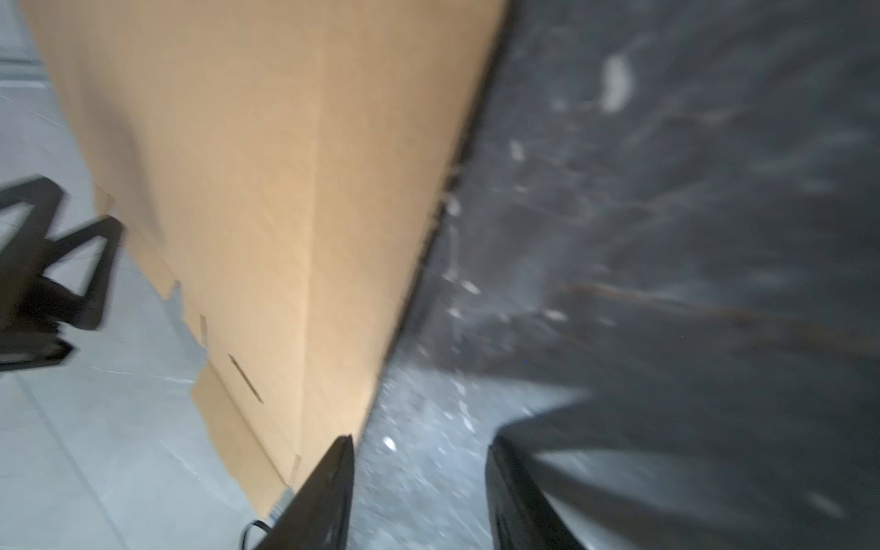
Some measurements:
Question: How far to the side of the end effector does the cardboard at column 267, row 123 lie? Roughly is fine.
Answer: In the left-right direction, the cardboard at column 267, row 123 is displaced from the claw by 5 cm left.

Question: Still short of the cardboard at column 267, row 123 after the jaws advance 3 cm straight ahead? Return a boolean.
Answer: True

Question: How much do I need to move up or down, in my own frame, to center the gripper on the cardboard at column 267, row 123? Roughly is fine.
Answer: Relative to where the jaws point in the wrist view, the cardboard at column 267, row 123 is 8 cm up.

